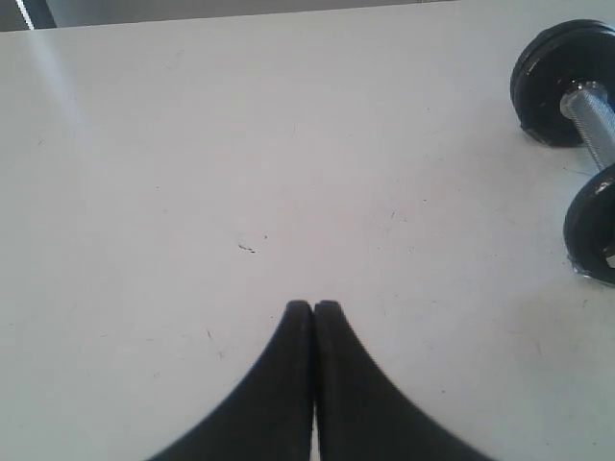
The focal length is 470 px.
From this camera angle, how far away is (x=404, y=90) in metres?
0.474

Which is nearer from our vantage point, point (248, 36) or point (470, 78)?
point (470, 78)

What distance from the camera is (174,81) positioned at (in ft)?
1.677

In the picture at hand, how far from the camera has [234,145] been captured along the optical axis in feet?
1.342

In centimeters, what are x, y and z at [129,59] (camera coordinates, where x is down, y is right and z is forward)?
(-17.7, -20.9, 56.3)

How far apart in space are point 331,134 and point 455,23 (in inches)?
12.20

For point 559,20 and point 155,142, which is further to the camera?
point 559,20

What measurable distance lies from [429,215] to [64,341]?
239 millimetres

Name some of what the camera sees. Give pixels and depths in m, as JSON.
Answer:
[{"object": "bar", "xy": [597, 121], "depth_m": 0.325}]

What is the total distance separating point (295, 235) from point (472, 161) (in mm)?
161

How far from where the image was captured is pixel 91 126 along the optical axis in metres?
0.443

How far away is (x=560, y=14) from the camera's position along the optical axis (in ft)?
2.015

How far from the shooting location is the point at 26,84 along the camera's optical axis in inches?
20.44

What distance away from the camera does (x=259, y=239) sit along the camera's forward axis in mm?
318

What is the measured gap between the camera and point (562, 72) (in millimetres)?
363

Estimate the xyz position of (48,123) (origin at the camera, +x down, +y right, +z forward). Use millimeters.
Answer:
(-81, -242, 450)

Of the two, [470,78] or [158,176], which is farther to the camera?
[470,78]

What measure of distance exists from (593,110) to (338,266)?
0.213 metres
